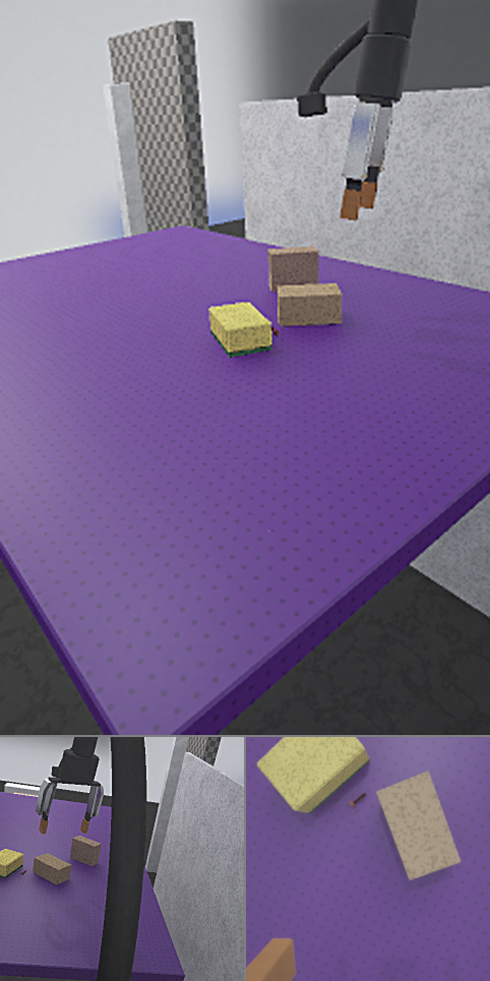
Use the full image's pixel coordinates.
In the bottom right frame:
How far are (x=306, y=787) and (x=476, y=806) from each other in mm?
174

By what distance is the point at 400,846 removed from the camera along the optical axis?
0.722ft

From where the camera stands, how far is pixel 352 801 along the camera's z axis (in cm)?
26.8

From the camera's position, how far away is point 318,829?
27.8 centimetres

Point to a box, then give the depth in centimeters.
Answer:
[418,826], 21.5 centimeters

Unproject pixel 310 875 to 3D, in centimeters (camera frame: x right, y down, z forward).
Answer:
(-6.5, 1.9, 28.5)

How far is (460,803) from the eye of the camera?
24.8 centimetres

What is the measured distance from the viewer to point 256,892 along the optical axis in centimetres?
29.9

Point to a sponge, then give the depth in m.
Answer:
[314, 759], 0.232 m

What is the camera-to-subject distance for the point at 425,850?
8.53 inches

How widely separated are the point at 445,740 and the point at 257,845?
0.24m

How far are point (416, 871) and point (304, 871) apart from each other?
0.444 feet

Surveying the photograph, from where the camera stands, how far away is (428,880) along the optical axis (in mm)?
262

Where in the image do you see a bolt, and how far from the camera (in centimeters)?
[357,799], 26.2 centimeters

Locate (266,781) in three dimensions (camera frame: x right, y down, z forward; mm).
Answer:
(-112, -87, 283)

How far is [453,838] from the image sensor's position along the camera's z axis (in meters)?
0.25
